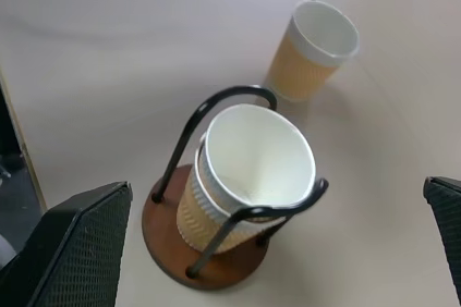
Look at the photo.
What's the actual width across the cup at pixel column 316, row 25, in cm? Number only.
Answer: 5.9
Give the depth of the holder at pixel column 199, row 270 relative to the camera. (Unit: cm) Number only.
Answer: 32.2
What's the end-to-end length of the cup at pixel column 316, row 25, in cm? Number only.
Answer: 10.1
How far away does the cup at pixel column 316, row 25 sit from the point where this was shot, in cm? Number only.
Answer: 43.3
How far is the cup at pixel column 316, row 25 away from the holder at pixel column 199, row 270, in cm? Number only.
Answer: 26.3
